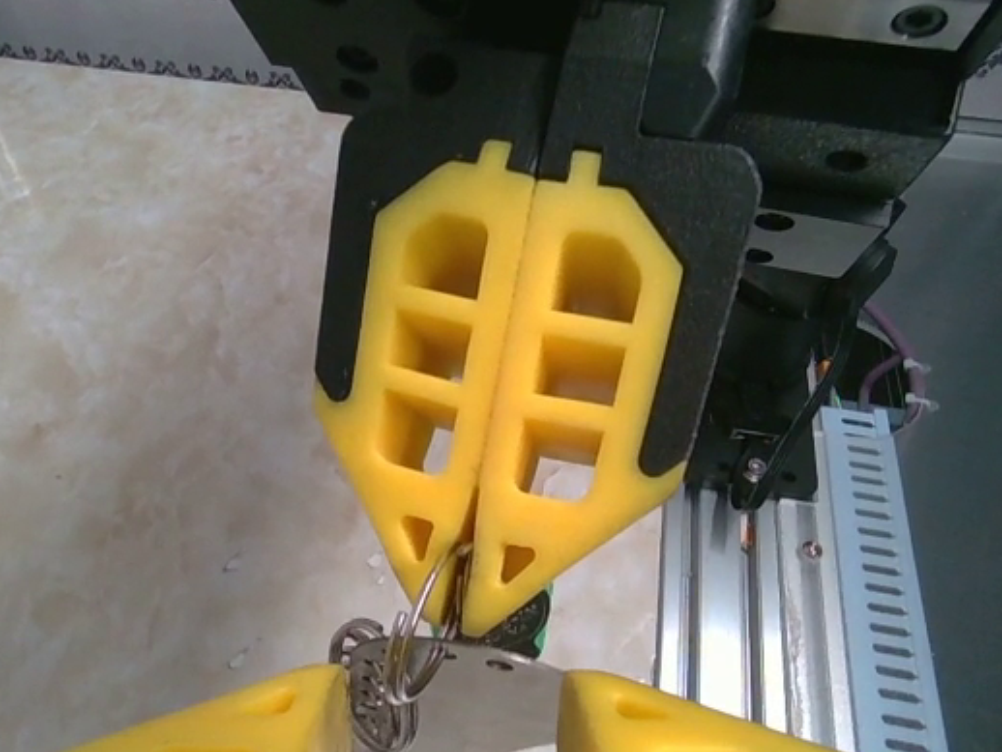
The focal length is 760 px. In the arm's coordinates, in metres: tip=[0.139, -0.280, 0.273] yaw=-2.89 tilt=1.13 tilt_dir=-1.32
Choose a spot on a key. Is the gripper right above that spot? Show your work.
Key: pixel (492, 747)
Going straight down, the gripper lands: below the image
Error right in the image ≈ 0.007 m
Error up in the image ≈ 0.007 m
Image right, in the arm's axes = (cos(yaw), sin(yaw)) = (cos(-2.89), sin(-2.89)) = (-0.969, -0.249)
Image up, in the arm's axes = (-sin(yaw), cos(yaw)) = (0.249, -0.969)
Move = error right * image right + error up * image up = 0.007 * (-0.969, -0.249) + 0.007 * (0.249, -0.969) = (-0.005, -0.009) m
Goal = tip + move = (0.139, -0.280) + (-0.005, -0.009) = (0.134, -0.289) m
Length of the move = sqrt((-0.005)^2 + (-0.009)^2) = 0.010 m
Lined up (within 0.02 m)? 0.010 < 0.02, so yes
